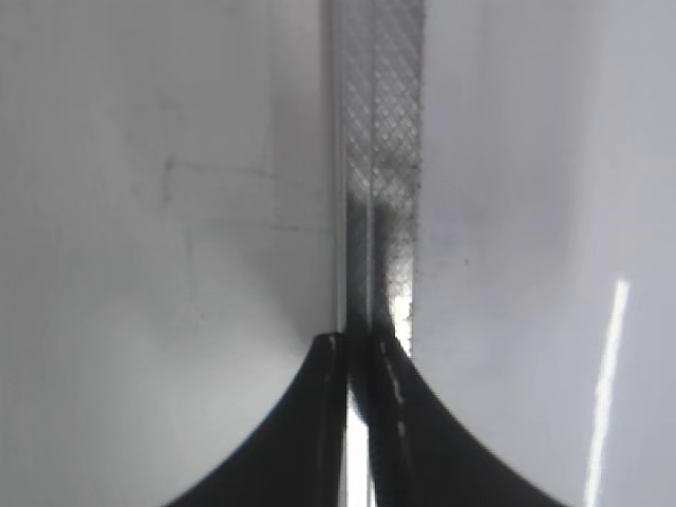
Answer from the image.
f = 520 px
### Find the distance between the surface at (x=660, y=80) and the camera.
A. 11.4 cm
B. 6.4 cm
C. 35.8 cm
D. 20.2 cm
A

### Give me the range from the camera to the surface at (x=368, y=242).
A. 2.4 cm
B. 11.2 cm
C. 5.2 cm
B

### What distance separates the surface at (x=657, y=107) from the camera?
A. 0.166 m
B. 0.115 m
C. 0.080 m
B

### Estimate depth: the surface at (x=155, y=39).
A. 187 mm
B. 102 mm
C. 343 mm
B

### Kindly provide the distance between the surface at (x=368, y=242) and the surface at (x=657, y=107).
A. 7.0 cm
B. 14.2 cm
A

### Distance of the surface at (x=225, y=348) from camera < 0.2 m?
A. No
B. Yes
B

